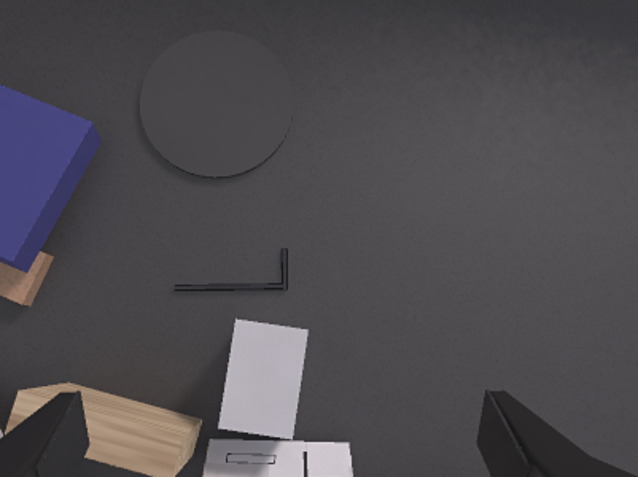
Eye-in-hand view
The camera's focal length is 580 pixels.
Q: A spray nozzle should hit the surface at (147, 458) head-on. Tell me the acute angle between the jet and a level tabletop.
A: 90°
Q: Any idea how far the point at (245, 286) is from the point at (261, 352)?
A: 2.5 in
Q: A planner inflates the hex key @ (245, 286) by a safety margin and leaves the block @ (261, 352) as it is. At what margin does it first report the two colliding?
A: 0.8 in
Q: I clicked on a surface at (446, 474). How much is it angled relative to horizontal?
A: 0°
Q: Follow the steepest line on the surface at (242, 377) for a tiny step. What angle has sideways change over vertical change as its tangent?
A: 90°
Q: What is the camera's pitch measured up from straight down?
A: 11°
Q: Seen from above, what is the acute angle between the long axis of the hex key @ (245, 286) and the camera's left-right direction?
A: 1°
